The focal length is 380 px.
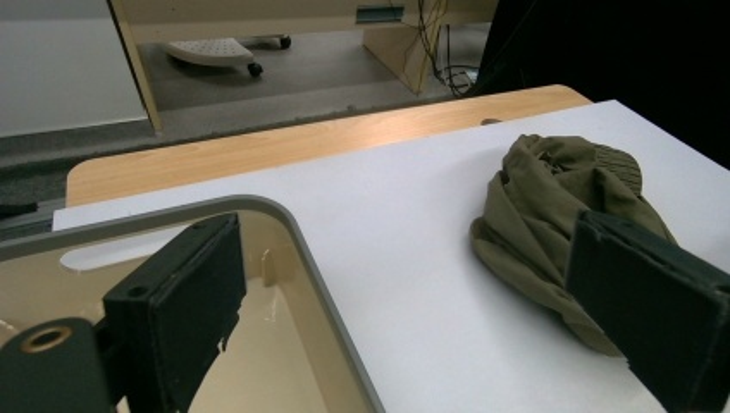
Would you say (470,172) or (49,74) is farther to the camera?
(49,74)

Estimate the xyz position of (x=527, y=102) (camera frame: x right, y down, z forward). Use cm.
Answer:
(27.9, -18.0, 64.1)

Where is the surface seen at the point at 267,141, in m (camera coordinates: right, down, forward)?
(-0.124, -0.082, 0.473)

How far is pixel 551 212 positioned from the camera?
30.0cm

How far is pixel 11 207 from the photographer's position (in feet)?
3.371

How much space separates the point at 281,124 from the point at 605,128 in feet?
3.910

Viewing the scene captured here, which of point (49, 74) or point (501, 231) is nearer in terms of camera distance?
point (501, 231)

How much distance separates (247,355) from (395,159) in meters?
0.273

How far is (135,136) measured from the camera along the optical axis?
1.338 meters

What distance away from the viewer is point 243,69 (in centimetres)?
177.7

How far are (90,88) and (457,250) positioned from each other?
4.371 ft

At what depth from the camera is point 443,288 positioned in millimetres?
330

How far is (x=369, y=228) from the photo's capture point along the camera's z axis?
1.207ft

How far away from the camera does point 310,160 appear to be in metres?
0.426

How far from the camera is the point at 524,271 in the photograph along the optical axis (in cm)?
30.0

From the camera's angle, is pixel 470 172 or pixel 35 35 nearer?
pixel 470 172

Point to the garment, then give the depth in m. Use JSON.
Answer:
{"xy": [532, 198], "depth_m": 0.313}

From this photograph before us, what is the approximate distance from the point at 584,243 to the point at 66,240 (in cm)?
26.0
